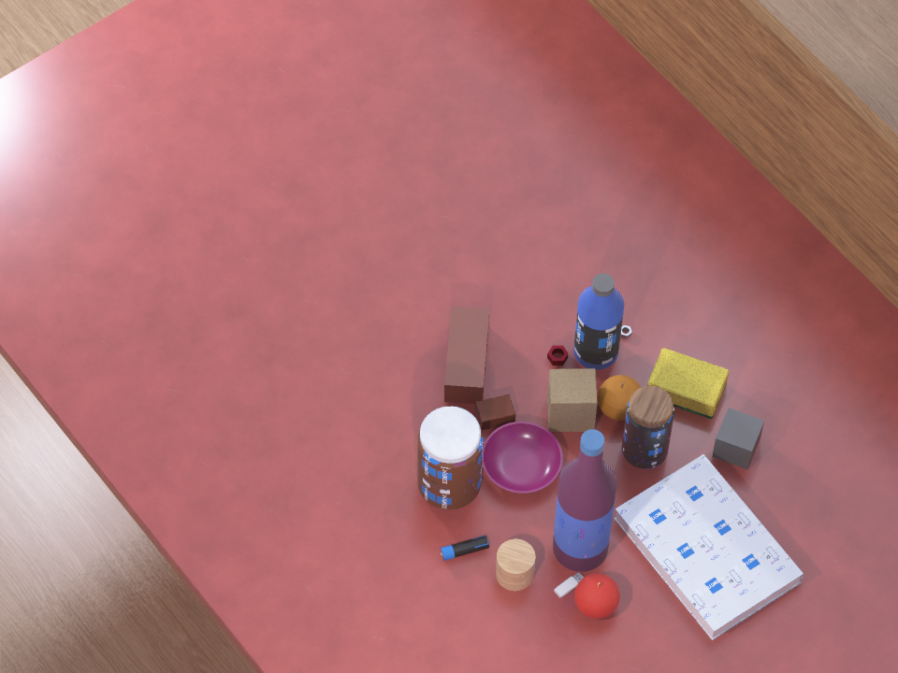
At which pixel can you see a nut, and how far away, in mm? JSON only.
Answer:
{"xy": [557, 350], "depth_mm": 3874}

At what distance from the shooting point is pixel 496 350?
3882mm

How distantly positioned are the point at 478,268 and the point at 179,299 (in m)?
0.434

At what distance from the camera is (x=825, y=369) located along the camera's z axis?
152.41 inches

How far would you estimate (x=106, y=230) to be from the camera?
3.981m

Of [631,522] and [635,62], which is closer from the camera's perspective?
[631,522]

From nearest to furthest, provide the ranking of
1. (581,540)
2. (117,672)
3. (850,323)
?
(581,540)
(850,323)
(117,672)

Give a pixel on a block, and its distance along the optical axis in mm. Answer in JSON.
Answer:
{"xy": [738, 438], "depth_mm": 3751}

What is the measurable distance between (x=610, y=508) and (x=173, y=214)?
847 millimetres

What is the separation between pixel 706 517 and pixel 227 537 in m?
0.653

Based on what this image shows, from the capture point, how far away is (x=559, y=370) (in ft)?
12.375

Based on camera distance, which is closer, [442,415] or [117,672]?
[442,415]

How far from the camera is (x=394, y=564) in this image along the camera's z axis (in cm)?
370.6

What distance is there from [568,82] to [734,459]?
69.0cm

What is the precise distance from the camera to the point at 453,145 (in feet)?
13.339

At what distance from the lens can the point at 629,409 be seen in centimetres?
369.8

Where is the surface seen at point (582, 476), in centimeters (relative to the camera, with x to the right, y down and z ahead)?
(17.2, 18.0, 351.6)

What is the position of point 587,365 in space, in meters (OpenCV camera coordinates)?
(0.196, 0.040, 3.861)

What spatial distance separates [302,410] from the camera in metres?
3.828
